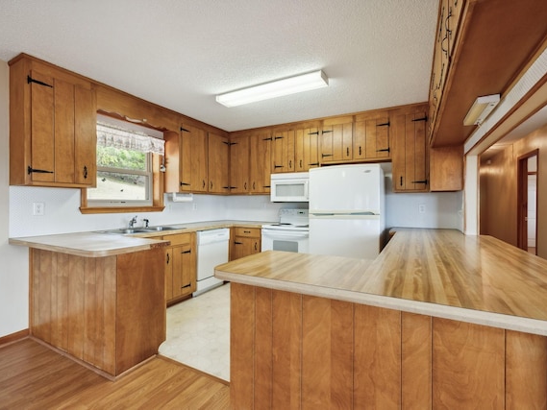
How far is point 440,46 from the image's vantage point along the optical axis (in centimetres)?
144

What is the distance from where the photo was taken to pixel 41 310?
7.68 feet

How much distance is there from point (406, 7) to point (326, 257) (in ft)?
4.93

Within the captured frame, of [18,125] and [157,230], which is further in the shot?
[157,230]

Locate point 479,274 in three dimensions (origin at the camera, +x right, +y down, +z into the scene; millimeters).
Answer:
(917, 308, 1181)

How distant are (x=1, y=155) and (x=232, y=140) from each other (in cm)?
270

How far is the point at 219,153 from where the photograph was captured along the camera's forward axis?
13.9 feet

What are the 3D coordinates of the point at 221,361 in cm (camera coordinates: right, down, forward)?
(-38, 116, 202)

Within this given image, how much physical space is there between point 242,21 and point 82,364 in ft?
8.50

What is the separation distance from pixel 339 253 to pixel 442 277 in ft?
6.48

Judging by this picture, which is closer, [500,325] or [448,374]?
[500,325]

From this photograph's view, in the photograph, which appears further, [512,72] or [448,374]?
[512,72]

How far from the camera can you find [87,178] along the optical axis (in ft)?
8.35

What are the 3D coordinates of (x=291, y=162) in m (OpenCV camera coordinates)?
(0.27, -0.60, 3.87)

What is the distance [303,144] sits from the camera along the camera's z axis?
379 centimetres

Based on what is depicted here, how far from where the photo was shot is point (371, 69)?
227cm

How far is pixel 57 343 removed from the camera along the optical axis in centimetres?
220

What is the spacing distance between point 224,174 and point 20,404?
324 cm

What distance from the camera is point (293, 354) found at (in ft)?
3.77

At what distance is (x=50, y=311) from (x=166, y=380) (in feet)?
4.04

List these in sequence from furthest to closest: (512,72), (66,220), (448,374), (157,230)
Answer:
(157,230), (66,220), (512,72), (448,374)

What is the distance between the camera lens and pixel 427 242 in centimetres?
216

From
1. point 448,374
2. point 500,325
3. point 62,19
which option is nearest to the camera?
point 500,325
